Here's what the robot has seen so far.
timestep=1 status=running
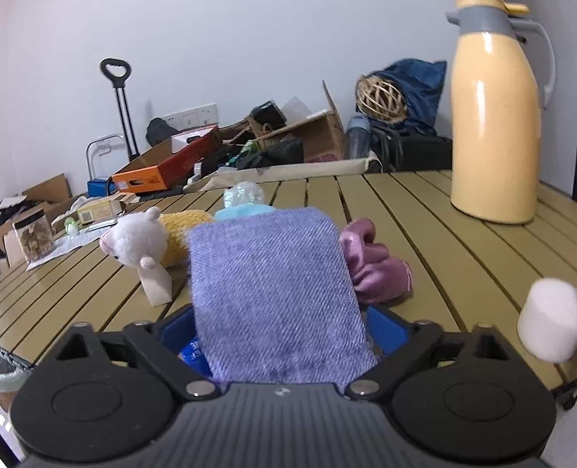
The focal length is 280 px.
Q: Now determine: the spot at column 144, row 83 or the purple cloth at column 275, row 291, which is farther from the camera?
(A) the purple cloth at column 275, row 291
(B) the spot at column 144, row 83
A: B
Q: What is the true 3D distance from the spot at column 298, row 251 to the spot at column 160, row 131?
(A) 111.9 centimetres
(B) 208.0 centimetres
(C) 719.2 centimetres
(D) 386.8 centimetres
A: A
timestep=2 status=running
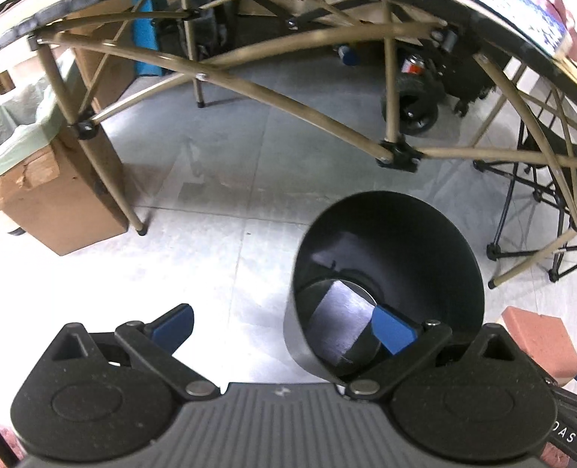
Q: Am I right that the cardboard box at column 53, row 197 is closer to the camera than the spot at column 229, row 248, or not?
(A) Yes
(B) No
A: A
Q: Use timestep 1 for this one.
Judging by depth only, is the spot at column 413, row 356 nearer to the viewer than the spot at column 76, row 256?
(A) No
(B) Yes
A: B
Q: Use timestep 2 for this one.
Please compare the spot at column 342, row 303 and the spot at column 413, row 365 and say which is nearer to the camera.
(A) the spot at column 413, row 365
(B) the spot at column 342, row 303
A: A
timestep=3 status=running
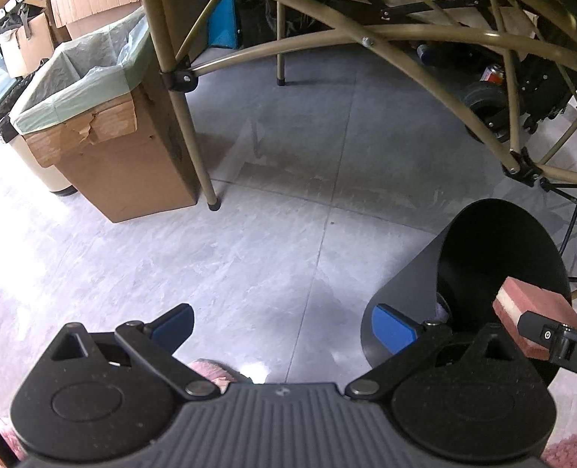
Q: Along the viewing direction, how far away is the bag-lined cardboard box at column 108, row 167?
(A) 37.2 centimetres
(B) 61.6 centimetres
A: A
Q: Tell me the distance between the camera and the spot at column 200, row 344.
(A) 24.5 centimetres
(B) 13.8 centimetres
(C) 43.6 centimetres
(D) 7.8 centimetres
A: C
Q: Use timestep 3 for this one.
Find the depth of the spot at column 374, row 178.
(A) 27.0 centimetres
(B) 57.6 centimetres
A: B
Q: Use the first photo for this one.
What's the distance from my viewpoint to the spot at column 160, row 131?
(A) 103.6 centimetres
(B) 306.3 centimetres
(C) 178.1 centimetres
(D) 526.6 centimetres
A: A
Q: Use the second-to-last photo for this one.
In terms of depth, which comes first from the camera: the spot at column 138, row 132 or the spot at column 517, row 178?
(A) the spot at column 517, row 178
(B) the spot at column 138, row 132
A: A
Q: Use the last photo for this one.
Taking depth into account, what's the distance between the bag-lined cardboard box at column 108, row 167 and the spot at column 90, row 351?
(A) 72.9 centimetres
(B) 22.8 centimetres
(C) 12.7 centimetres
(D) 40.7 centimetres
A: D
